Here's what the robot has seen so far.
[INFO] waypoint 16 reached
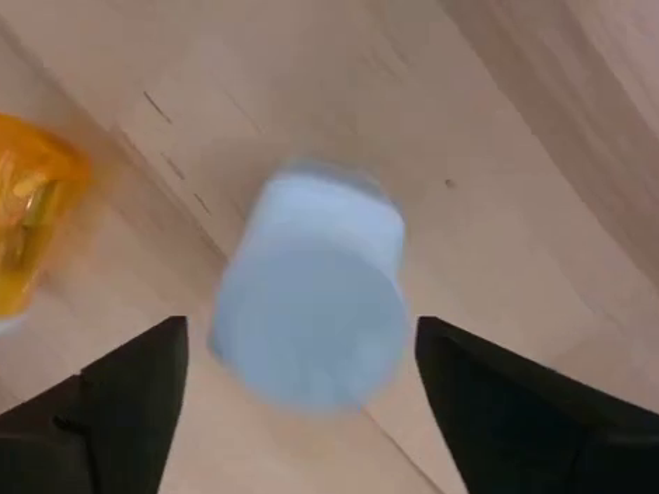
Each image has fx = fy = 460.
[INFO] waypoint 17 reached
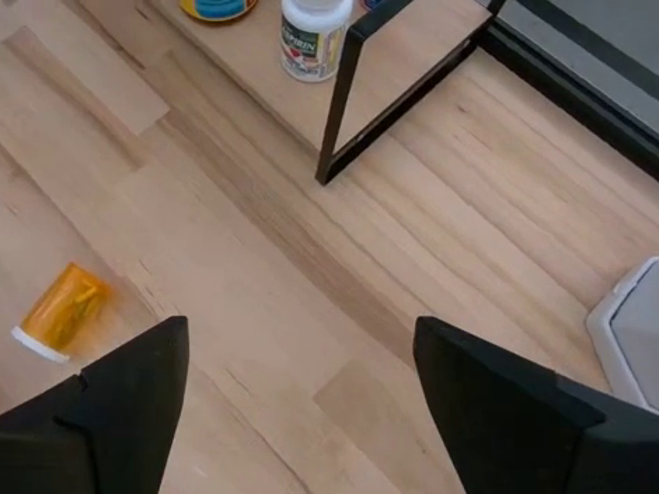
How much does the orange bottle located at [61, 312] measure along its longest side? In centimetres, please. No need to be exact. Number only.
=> 7
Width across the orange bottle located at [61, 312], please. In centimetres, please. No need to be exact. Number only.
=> 4
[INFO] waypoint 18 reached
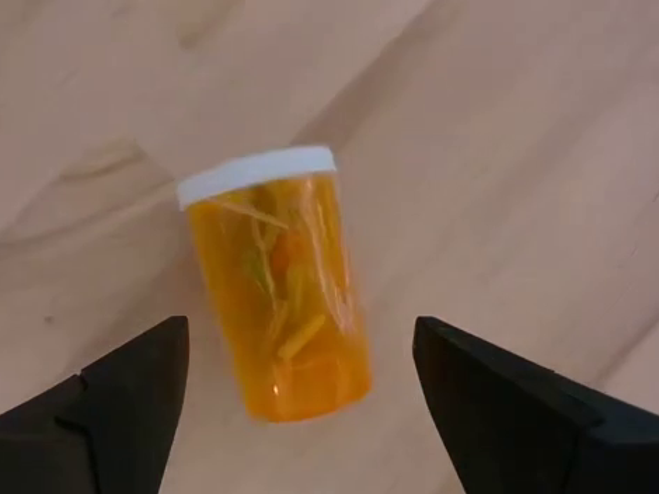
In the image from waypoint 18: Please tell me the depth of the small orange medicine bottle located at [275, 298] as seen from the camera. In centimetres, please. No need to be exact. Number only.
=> 12
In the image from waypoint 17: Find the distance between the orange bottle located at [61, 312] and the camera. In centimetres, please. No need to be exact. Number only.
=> 34
